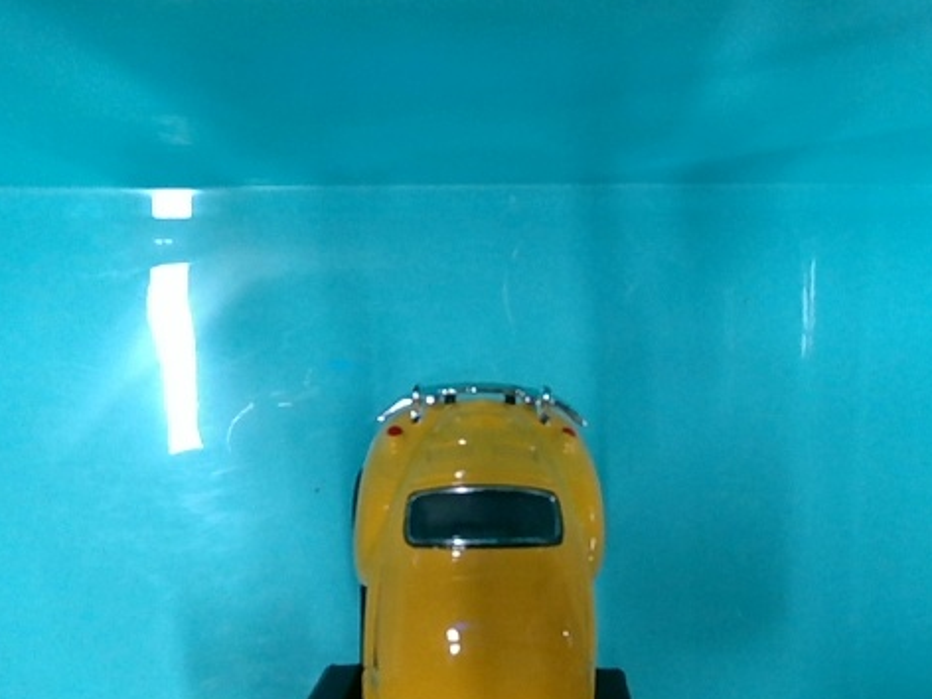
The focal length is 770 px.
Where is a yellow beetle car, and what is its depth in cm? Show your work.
Pixel: (478, 508)
Endpoints: (363, 634), (594, 635)
Span in pixels = √((594 − 363)² + (635 − 634)²) = 231 px
Physical span ≈ 3.9 cm
Depth = focal length × physical span / span in pixels = 770 × 3.9 / 231 = 13.0 cm
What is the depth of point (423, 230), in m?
0.171
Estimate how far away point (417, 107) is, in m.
0.121
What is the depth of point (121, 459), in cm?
16.5
